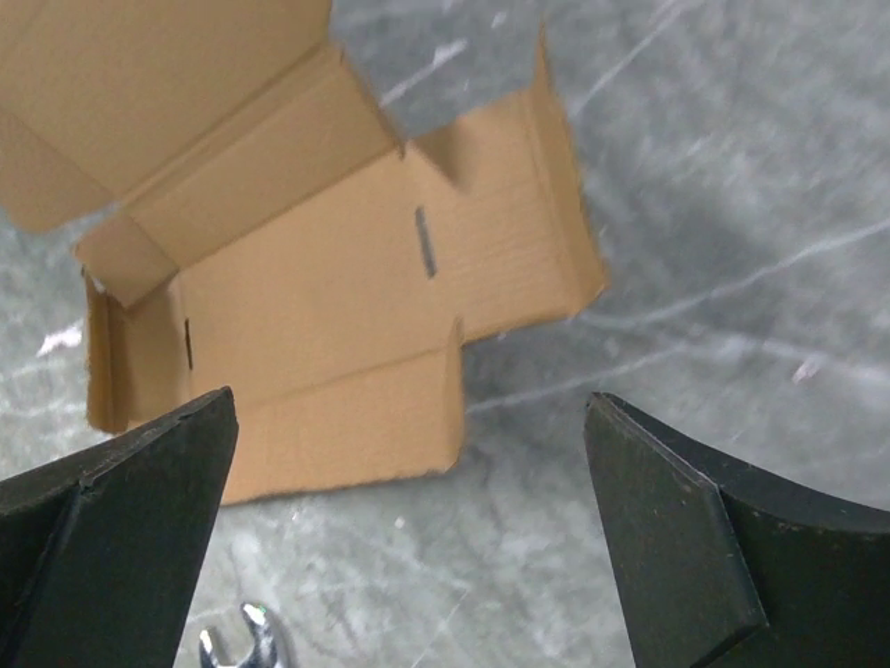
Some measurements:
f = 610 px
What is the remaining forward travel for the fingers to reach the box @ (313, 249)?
14.5 centimetres
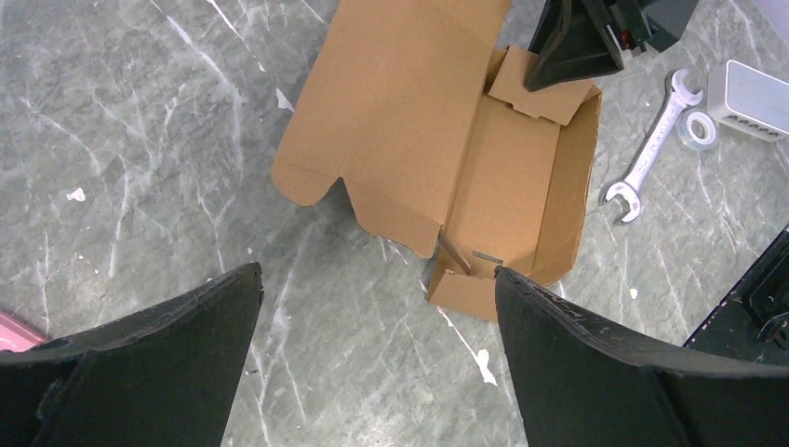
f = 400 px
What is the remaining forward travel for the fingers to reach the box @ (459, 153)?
17.0 centimetres
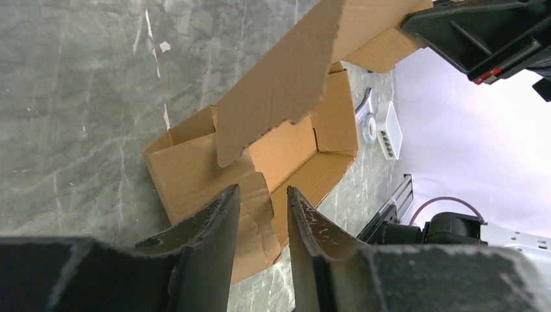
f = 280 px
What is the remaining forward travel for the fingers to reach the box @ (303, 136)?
13.3 centimetres
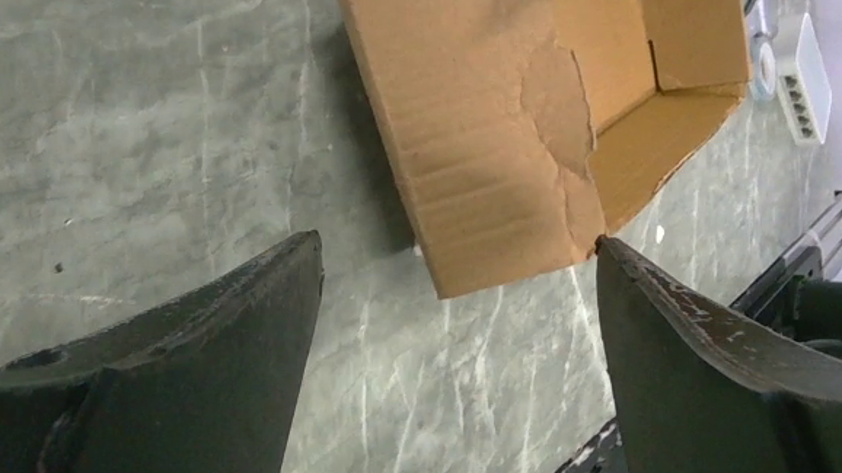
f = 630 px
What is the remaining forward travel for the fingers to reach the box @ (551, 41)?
4.9 centimetres
